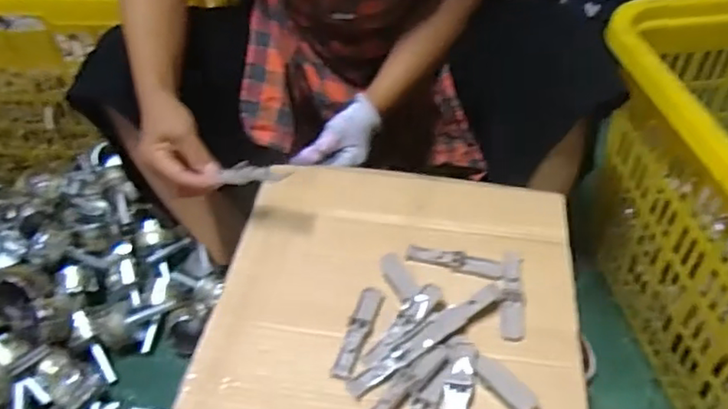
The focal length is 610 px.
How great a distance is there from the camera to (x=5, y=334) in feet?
2.683

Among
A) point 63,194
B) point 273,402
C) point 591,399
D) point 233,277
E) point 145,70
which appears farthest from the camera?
point 63,194

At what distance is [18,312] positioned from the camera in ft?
2.746

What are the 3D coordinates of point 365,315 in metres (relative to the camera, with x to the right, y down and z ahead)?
(0.002, 0.105, 0.577)

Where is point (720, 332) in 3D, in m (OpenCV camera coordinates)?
(0.391, 0.141, 0.668)

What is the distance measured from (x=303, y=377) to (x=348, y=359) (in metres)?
0.043

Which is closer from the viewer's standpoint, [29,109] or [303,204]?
[303,204]

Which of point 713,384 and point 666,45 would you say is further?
point 666,45

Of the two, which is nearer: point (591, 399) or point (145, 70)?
point (145, 70)

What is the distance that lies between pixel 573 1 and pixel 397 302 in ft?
2.386

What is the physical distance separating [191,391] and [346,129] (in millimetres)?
369

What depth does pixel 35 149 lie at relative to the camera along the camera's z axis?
41.46 inches

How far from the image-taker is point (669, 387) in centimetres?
82.1

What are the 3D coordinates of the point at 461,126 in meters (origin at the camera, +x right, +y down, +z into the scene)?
(0.135, -0.108, 0.843)

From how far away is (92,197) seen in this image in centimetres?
101.8

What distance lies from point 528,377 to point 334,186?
301mm

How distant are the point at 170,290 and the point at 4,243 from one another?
10.05 inches

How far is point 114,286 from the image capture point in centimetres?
91.6

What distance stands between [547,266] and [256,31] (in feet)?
1.654

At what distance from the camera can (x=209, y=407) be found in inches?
20.33

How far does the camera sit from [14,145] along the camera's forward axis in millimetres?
1077

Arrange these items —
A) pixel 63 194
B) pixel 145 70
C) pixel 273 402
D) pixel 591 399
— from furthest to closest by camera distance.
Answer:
pixel 63 194 > pixel 591 399 > pixel 145 70 > pixel 273 402

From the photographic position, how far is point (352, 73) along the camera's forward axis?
0.871 metres
